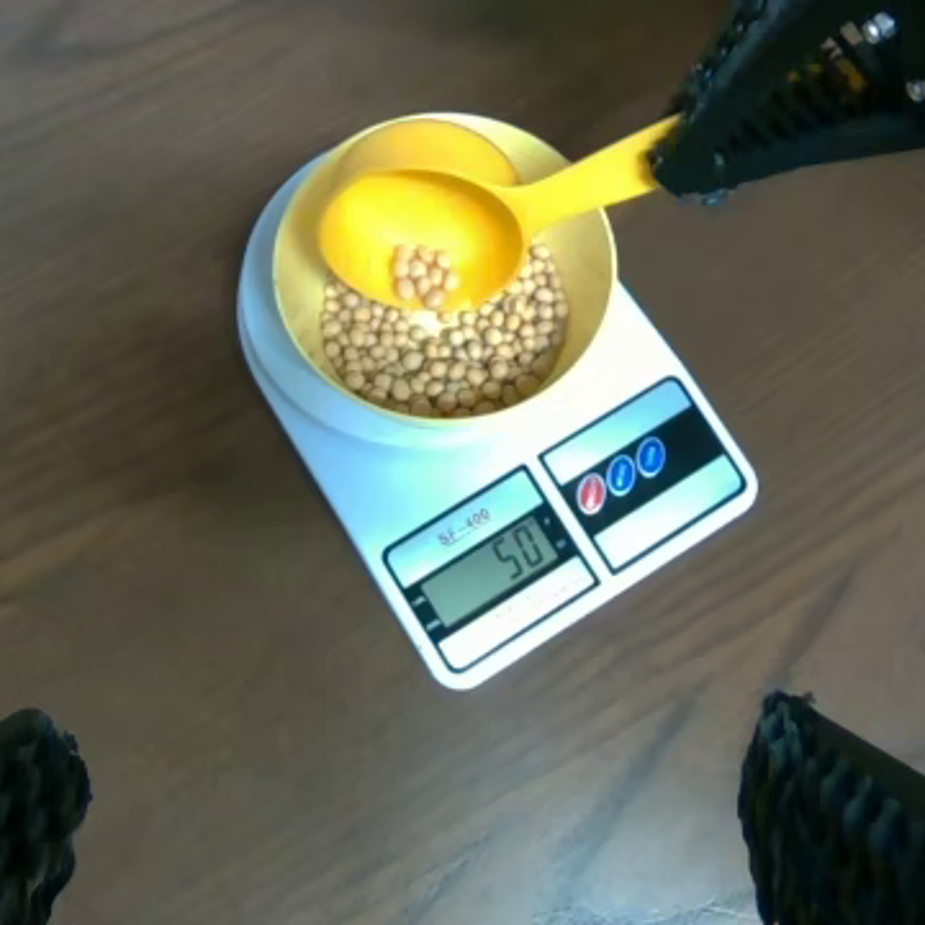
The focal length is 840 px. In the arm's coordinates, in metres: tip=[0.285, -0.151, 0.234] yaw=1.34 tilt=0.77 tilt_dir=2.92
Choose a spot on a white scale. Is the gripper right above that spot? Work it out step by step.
White scale: at (515, 522)
Going straight down, the gripper lands at: (418, 746)
Error right in the picture ≈ 0.038 m
Error up in the picture ≈ 0.083 m
Picture right, in the arm's axes = (cos(yaw), sin(yaw)) = (cos(1.34), sin(1.34)) = (0.229, 0.973)
Picture up, in the arm's axes = (-sin(yaw), cos(yaw)) = (-0.973, 0.229)
Move = error right × picture right + error up × picture up = 0.038 × (0.229, 0.973) + 0.083 × (-0.973, 0.229) = (-0.072, 0.056) m
Goal = tip + move = (0.285, -0.151) + (-0.072, 0.056) = (0.213, -0.095) m
Distance to move = √((-0.072)² + 0.056²) = 0.091 m
Lined up (within 0.02 m)? 0.091 ≥ 0.02, so no
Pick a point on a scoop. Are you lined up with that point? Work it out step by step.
Scoop: at (435, 204)
Going straight down, the gripper lands at: (418, 746)
Error right in the picture ≈ 0.005 m
Error up in the picture ≈ 0.157 m
Picture right, in the arm's axes = (cos(yaw), sin(yaw)) = (cos(1.34), sin(1.34)) = (0.229, 0.973)
Picture up, in the arm's axes = (-sin(yaw), cos(yaw)) = (-0.973, 0.229)
Move = error right × picture right + error up × picture up = 0.005 × (0.229, 0.973) + 0.157 × (-0.973, 0.229) = (-0.152, 0.041) m
Goal = tip + move = (0.285, -0.151) + (-0.152, 0.041) = (0.133, -0.110) m
Distance to move = √((-0.152)² + 0.041²) = 0.157 m
Lined up (within 0.02 m)? 0.157 ≥ 0.02, so no
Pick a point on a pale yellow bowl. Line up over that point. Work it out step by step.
Pale yellow bowl: at (576, 240)
Going straight down, the gripper lands at: (418, 746)
Error right in the picture ≈ 0.058 m
Error up in the picture ≈ 0.177 m
Picture right, in the arm's axes = (cos(yaw), sin(yaw)) = (cos(1.34), sin(1.34)) = (0.229, 0.973)
Picture up, in the arm's axes = (-sin(yaw), cos(yaw)) = (-0.973, 0.229)
Move = error right × picture right + error up × picture up = 0.058 × (0.229, 0.973) + 0.177 × (-0.973, 0.229) = (-0.159, 0.097) m
Goal = tip + move = (0.285, -0.151) + (-0.159, 0.097) = (0.126, -0.054) m
Distance to move = √((-0.159)² + 0.097²) = 0.186 m
Lined up to begin with (within 0.02 m)? 0.186 ≥ 0.02, so no
